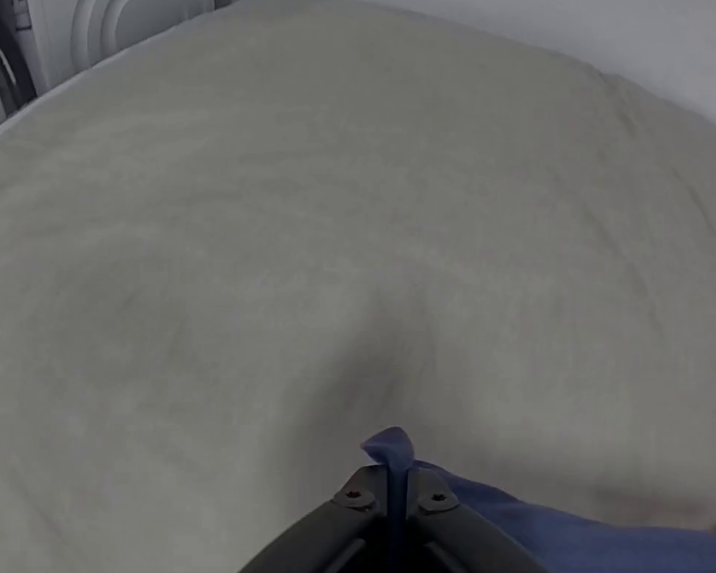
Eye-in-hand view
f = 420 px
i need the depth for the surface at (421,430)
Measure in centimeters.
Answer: 22.6 cm
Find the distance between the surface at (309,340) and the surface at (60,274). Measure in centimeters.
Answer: 21.2 cm
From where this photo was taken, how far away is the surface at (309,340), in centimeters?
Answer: 26.0 cm
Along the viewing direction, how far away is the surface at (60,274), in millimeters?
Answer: 281 mm
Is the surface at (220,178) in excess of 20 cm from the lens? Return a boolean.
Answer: true
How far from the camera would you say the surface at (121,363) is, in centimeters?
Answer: 24.1 cm
